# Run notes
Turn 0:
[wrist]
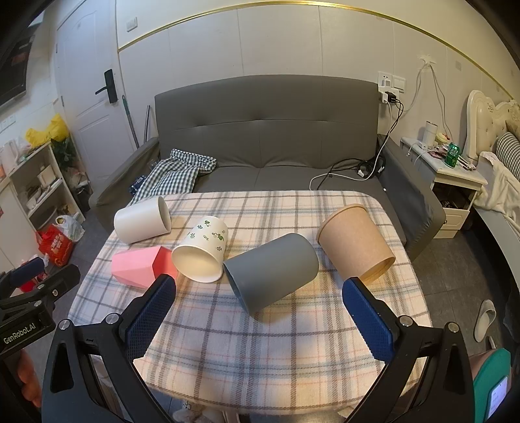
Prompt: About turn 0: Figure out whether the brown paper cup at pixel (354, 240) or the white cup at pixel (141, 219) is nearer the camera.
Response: the brown paper cup

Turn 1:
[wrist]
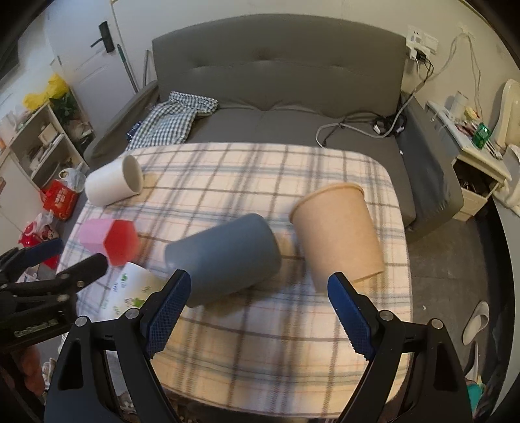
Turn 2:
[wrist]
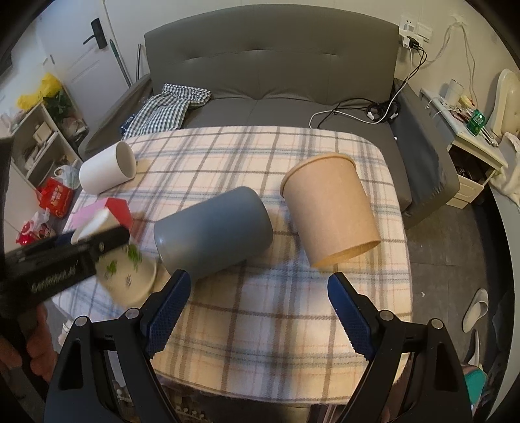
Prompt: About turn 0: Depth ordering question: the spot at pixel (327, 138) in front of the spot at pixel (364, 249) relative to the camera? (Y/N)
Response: N

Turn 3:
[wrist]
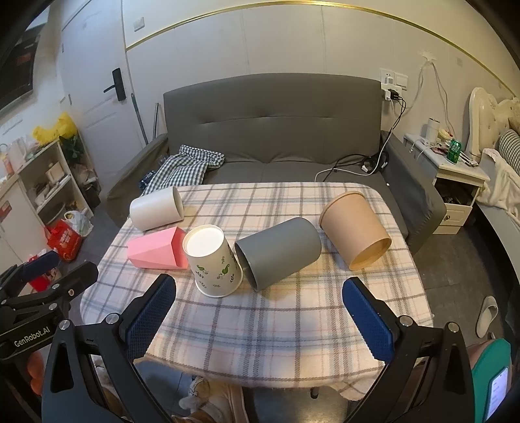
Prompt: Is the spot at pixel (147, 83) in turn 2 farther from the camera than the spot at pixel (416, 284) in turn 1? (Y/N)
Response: Y

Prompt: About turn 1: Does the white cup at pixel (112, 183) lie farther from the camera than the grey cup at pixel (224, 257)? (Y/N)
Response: Y

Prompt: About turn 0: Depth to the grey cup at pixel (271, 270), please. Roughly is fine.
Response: approx. 21 cm

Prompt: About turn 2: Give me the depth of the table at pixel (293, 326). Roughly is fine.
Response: approx. 18 cm

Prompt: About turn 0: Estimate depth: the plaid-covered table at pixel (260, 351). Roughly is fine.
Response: approx. 19 cm

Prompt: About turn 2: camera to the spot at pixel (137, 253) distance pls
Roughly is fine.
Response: approx. 17 cm

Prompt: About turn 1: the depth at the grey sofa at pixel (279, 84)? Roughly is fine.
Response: approx. 69 cm

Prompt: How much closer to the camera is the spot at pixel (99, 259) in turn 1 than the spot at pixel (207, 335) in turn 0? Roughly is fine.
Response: 9 cm

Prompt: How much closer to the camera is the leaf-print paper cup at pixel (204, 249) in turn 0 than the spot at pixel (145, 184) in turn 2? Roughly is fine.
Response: 5 cm

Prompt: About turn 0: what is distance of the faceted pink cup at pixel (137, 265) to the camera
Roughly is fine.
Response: approx. 23 cm

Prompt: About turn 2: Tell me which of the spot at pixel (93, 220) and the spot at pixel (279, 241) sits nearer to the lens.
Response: the spot at pixel (93, 220)

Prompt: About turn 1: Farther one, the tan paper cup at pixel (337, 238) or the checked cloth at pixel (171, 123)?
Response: the checked cloth

